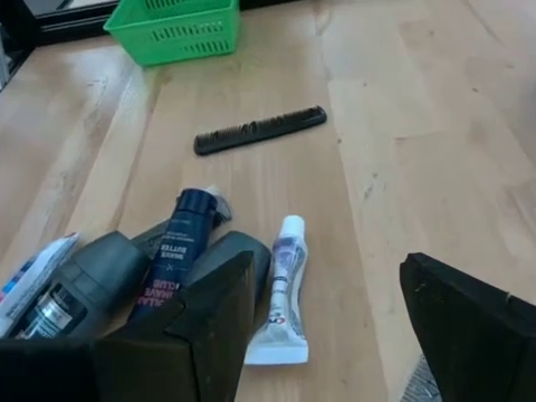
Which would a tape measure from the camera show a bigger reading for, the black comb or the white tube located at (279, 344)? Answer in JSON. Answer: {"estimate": "the black comb"}
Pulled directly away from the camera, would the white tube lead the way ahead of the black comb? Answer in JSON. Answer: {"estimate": "no"}
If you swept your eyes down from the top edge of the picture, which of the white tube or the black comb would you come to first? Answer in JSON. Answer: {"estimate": "the black comb"}
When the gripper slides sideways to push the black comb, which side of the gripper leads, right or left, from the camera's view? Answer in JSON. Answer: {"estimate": "left"}
